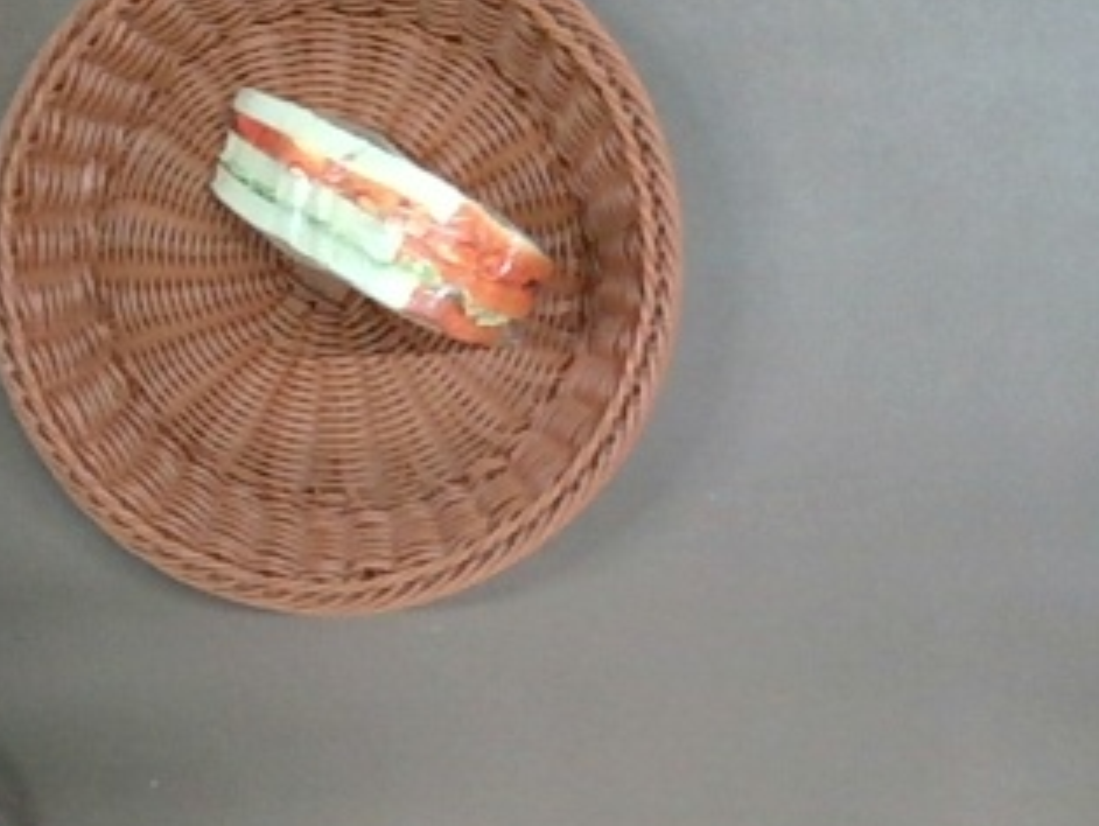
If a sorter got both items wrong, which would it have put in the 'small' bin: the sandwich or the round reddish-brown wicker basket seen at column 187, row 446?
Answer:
the round reddish-brown wicker basket
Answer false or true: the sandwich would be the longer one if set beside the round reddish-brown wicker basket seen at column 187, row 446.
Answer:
false
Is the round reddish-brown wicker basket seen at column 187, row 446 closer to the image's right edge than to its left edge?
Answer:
no
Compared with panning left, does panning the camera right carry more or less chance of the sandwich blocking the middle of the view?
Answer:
less
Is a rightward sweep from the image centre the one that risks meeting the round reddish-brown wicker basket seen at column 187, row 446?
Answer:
no
